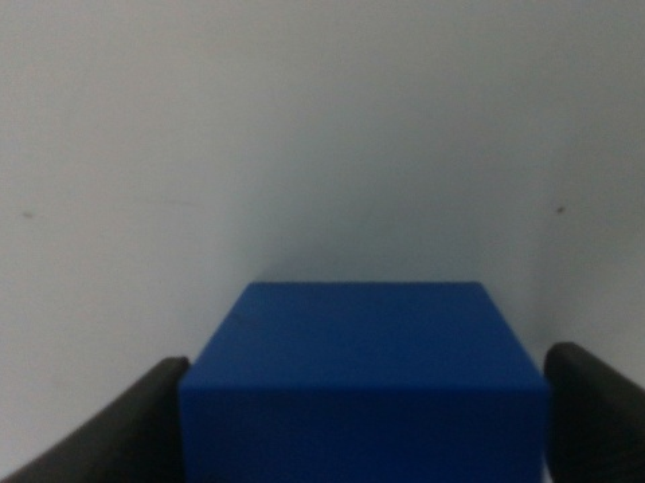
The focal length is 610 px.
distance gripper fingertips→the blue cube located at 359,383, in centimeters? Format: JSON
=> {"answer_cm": 3.0}
